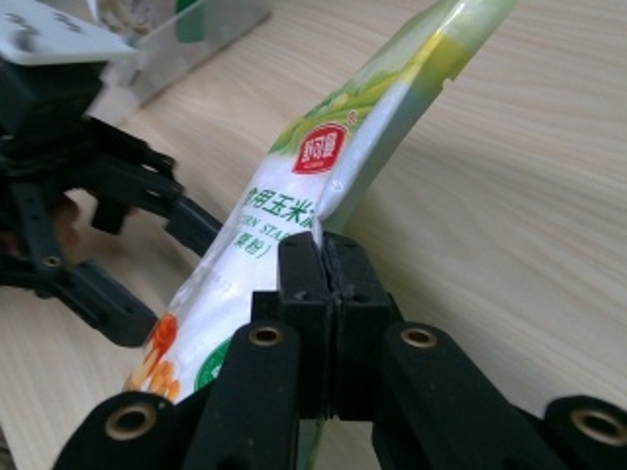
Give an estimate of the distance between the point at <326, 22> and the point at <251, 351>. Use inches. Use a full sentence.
As the crow flies, the point at <326, 22> to the point at <251, 351> is 14.4 inches.
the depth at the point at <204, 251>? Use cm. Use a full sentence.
Relative to the camera, the point at <204, 251> sits at a depth of 22.8 centimetres.
